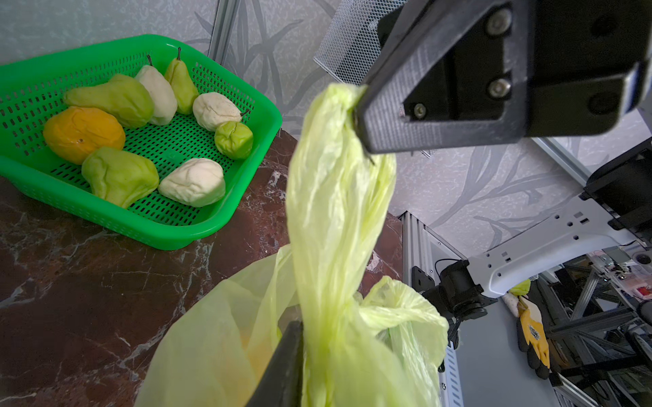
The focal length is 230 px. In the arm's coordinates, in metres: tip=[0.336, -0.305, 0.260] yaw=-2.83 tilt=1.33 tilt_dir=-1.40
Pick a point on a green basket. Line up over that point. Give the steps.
Green basket: at (176, 239)
Spot straight below the gripper: (324, 331)
Error right in the image: about -0.090 m
Error up in the image: about 0.113 m
Image right, in the arm's axes = (cos(yaw), sin(yaw)) = (cos(-2.83), sin(-2.83)) = (-0.952, -0.307)
Image up, in the arm's axes = (-sin(yaw), cos(yaw)) = (0.307, -0.952)
Move = error right * image right + error up * image up = -0.090 * (-0.952, -0.307) + 0.113 * (0.307, -0.952) = (0.120, -0.080) m
Goal = tip + move = (0.336, -0.305) + (0.120, -0.080) = (0.456, -0.385) m
Distance to move = sqrt(0.120^2 + (-0.080)^2) = 0.144 m
Lined up already (within 0.02 m)? 0.144 >= 0.02, so no
